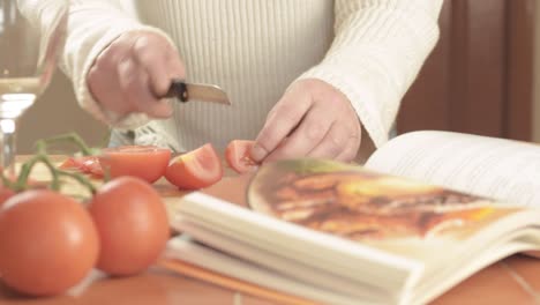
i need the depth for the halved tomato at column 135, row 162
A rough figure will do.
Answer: around 1.4 m
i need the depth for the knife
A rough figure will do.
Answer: around 1.4 m
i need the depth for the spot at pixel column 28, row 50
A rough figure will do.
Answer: around 1.2 m
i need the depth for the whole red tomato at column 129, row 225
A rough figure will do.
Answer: around 1.0 m
